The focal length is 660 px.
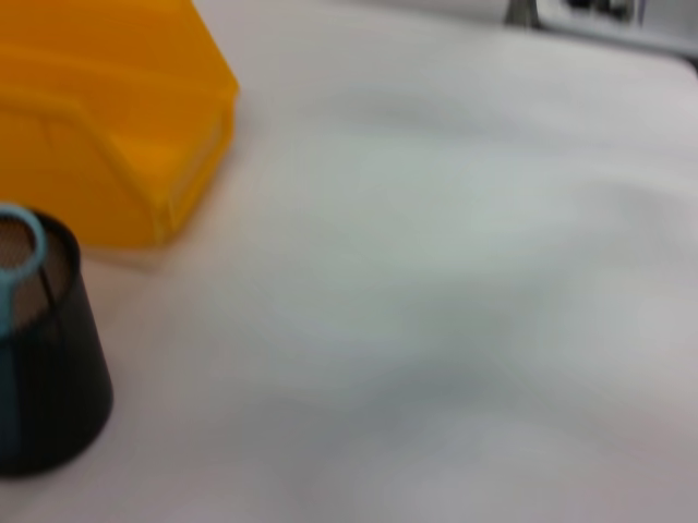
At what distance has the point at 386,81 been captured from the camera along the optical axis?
1.904ft

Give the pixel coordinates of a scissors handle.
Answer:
(20, 241)

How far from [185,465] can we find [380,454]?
0.308 ft

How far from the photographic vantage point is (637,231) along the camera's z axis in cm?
46.8

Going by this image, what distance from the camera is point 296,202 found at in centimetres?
45.8

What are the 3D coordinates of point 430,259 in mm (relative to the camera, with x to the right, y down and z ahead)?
(57, -3, 431)

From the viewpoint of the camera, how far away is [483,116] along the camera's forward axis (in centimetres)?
55.4

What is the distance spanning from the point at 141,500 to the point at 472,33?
531 millimetres

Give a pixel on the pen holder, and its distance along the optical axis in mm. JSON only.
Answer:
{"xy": [49, 381], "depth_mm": 285}

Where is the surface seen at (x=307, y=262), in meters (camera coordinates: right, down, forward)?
(-0.022, -0.002, 0.420)

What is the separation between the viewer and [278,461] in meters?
0.324

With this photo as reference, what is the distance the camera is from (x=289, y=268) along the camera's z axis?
414 millimetres

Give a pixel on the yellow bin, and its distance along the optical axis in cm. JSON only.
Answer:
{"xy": [121, 121], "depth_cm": 48.8}

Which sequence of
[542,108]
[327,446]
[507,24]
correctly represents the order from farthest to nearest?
[507,24] → [542,108] → [327,446]

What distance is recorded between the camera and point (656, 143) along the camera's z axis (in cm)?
54.6

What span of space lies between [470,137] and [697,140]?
7.65 inches

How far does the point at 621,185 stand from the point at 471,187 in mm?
116

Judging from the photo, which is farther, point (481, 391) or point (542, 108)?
point (542, 108)

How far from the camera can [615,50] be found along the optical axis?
0.650 meters

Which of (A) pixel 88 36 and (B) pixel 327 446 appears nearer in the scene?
(B) pixel 327 446
